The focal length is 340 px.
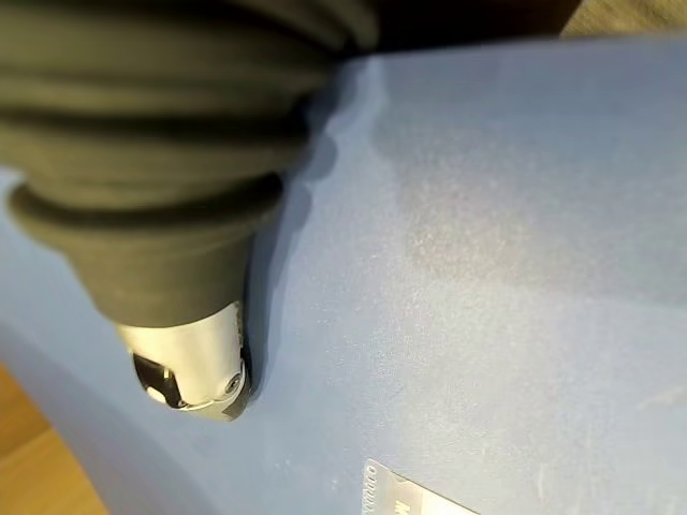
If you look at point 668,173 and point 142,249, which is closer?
point 668,173

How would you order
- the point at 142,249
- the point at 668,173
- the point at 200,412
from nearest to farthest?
the point at 668,173 → the point at 142,249 → the point at 200,412

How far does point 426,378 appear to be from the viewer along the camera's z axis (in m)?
0.108

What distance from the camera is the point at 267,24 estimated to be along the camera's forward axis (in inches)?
2.10

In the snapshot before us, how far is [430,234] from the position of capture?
0.074 meters

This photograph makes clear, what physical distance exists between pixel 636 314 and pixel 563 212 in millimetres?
22

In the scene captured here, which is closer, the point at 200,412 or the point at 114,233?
the point at 114,233

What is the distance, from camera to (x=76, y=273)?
0.082m

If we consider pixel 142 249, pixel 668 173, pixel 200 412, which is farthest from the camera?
pixel 200 412

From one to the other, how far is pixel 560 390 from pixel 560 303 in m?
0.033

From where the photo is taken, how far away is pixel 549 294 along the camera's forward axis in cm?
6.7

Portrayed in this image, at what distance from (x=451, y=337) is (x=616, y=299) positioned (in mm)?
41

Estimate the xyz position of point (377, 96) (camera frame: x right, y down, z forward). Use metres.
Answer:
(0.010, -0.036, 0.070)

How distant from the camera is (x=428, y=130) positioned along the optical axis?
0.220 ft

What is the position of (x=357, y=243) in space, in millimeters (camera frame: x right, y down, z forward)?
(9, -9, 102)

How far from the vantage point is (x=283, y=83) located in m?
0.061

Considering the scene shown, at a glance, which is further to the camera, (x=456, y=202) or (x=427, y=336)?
(x=427, y=336)

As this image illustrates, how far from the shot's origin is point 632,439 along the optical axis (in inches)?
2.92

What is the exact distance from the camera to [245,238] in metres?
0.085

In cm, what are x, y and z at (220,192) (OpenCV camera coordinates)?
(-2.3, -1.7, 7.2)

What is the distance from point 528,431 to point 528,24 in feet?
0.329

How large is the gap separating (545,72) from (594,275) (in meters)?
0.036
